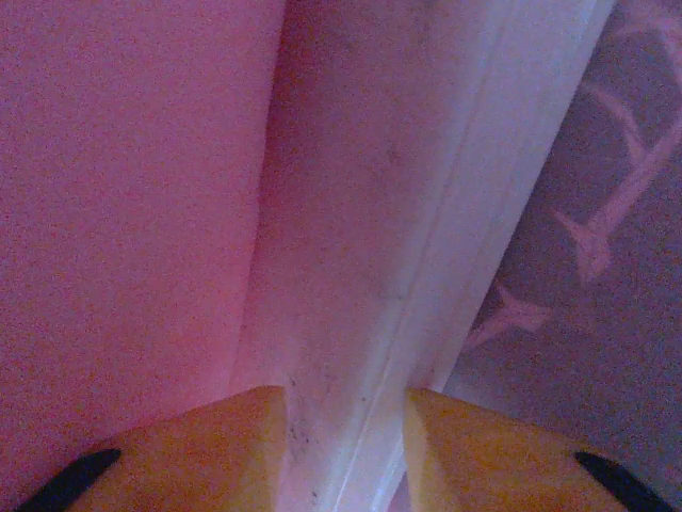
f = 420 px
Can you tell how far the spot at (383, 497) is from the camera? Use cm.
10.2 cm.

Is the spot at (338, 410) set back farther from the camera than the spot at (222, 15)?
Yes.

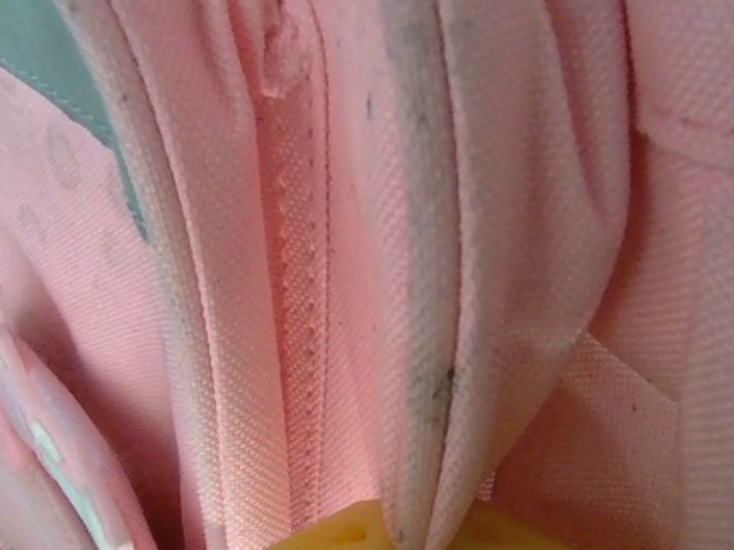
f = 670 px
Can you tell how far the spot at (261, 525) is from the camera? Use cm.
10.2 cm.

